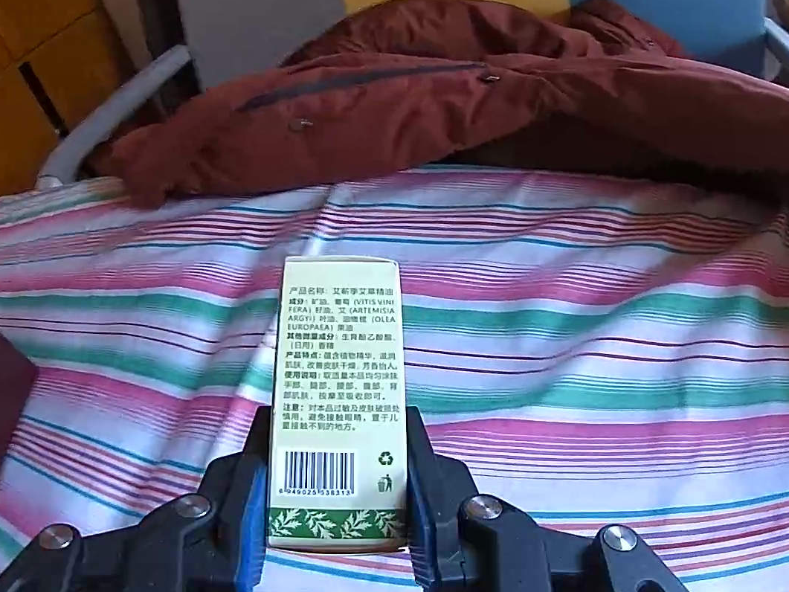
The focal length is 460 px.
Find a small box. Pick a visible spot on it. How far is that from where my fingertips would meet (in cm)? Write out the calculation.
Where the fingertips would meet: at (339, 424), depth ≈ 12.9 cm
Small box: at (338, 420), depth ≈ 9.7 cm
Ahead = object depth - fingertip depth = 9.7 - 12.9 = -3.2 cm
Right of the fingertips ≈ 0.0 cm
Down from the fingertips ≈ -1.0 cm
Distance = sqrt(ahead^2 + right^2 + down^2) = sqrt((-3.2)^2 + 0.0^2 + (-1.0)^2) = 3.4 cm
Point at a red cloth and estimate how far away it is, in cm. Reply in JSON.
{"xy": [417, 81], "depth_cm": 26.1}
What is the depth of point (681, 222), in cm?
20.8
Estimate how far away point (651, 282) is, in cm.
19.4
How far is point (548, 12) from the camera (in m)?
0.557
